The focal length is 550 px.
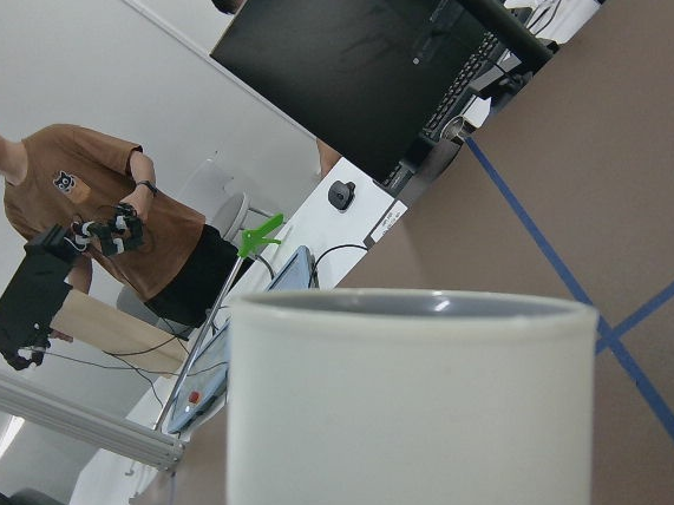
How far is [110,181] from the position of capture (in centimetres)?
200.2

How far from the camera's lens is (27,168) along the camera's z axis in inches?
78.93

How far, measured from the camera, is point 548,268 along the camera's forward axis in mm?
520

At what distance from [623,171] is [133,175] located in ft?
5.855

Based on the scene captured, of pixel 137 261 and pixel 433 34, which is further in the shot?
pixel 137 261

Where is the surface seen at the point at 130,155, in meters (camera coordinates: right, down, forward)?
(-0.748, -0.353, 1.988)

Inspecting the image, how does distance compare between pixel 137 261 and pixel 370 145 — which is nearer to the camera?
pixel 370 145

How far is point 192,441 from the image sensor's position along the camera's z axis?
3.417 feet

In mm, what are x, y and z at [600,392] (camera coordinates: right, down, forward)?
(200, 106, 413)

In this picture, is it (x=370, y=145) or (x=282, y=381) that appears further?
(x=370, y=145)

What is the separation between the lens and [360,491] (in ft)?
0.295

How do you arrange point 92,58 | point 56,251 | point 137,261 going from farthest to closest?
point 92,58 → point 137,261 → point 56,251

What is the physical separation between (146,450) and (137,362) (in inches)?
30.47

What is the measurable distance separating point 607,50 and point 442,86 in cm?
26.7

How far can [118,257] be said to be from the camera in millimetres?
1952

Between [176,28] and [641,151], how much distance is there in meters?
2.347

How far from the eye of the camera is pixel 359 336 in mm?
90

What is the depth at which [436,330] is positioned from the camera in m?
0.090

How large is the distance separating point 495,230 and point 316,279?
0.644 metres

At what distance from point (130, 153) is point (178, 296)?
1.806 ft

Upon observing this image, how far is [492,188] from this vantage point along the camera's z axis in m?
0.660

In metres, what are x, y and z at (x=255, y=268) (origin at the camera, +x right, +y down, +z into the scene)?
(-0.243, 0.048, 1.639)

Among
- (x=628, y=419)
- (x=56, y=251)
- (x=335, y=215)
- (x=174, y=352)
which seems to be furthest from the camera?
(x=174, y=352)
